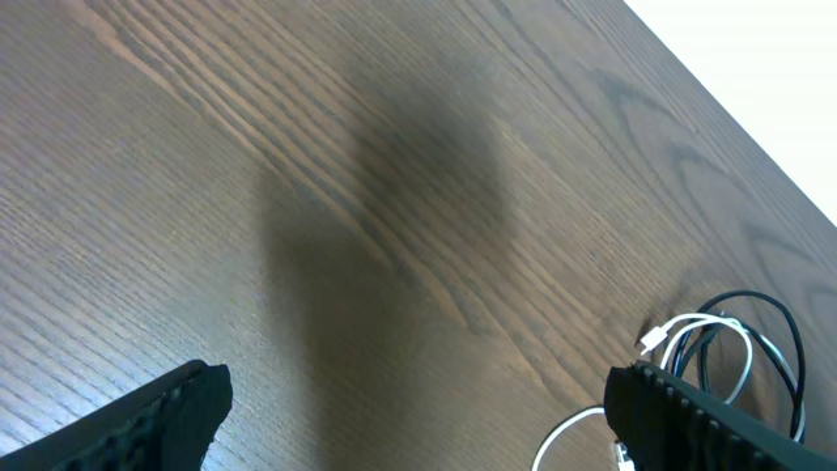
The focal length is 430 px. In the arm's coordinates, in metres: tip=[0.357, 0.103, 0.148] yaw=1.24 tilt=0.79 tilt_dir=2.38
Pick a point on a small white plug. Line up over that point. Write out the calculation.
Small white plug: at (651, 339)
Where the gripper would land: (309, 358)
Gap right in the picture ≈ 0.260 m
Gap up in the picture ≈ 0.014 m
Picture right, in the arm's axes = (cos(yaw), sin(yaw)) = (cos(1.24), sin(1.24)) = (0.325, 0.946)
Picture up, in the arm's axes = (-sin(yaw), cos(yaw)) = (-0.946, 0.325)
Move = gap right · picture right + gap up · picture up = 0.260 · (0.325, 0.946) + 0.014 · (-0.946, 0.325) = (0.071, 0.251) m
Goal = tip + move = (0.357, 0.103) + (0.071, 0.251) = (0.428, 0.354) m
Distance to move = √(0.071² + 0.251²) = 0.261 m
Lined up to begin with (within 0.02 m)? 0.261 ≥ 0.02, so no
